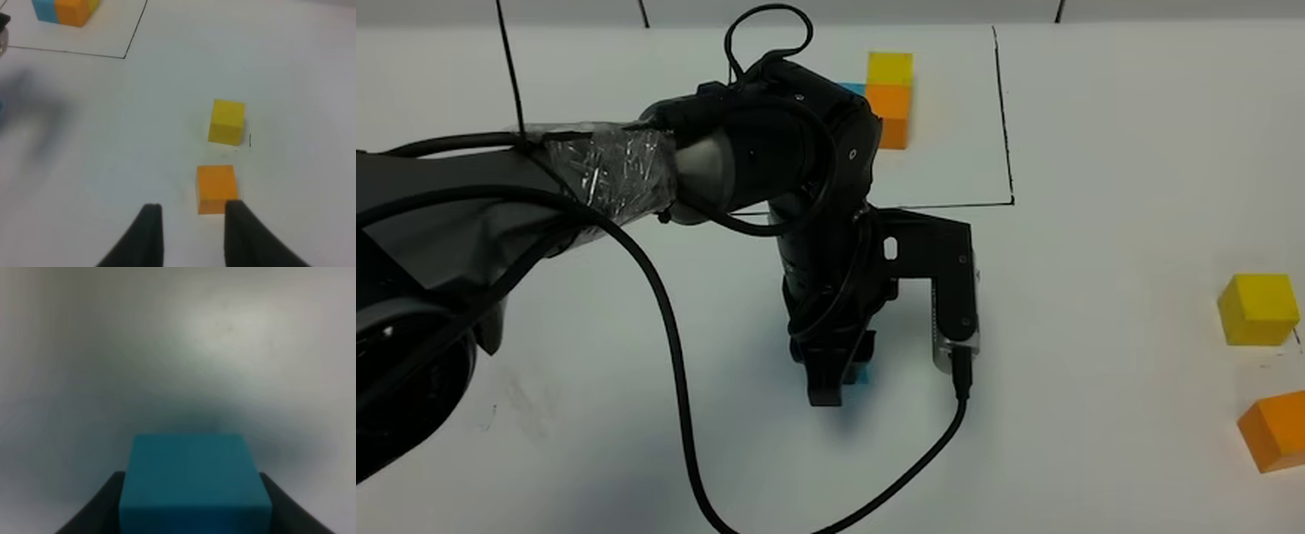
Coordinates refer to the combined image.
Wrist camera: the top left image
Prompt: Give the 3D distance separating the spot at (x=215, y=96) and the orange cube @ (x=217, y=188). Reply in plain English.
Response: Between the spot at (x=215, y=96) and the orange cube @ (x=217, y=188), the distance is 17.7 centimeters.

Prompt: what is distance of the yellow cube @ (x=227, y=121) to the camera
Reply in plain English.
Response: Along the camera's viewing axis, the yellow cube @ (x=227, y=121) is 41.6 centimeters out.

Prompt: Next, the distance between the yellow cube @ (x=227, y=121) and the spot at (x=344, y=140). Reply in plain English.
Response: The distance of the yellow cube @ (x=227, y=121) from the spot at (x=344, y=140) is about 16.5 centimeters.

Prompt: Guess how far the orange cube @ (x=217, y=188) is from the lens. Reply in plain English.
Response: The depth of the orange cube @ (x=217, y=188) is 36.0 centimeters.

Prompt: Is it the spot at (x=30, y=239) or the spot at (x=344, y=140) that's farther from the camera? Reply in plain English.
Response: Of the spot at (x=30, y=239) and the spot at (x=344, y=140), the one sitting further away is the spot at (x=344, y=140).

Prompt: For this image, is the spot at (x=166, y=10) less than 100 centimeters away from the camera?
Response: Yes.

Prompt: Find which of the spot at (x=113, y=13) and the spot at (x=142, y=169) lies farther from the camera. Reply in plain English.
Response: Depth comparison of the spot at (x=113, y=13) and the spot at (x=142, y=169): the farther is the spot at (x=113, y=13).

